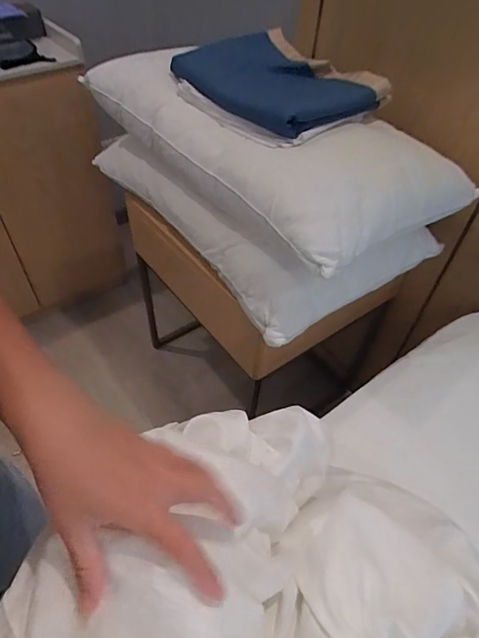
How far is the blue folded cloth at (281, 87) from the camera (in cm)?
75.4
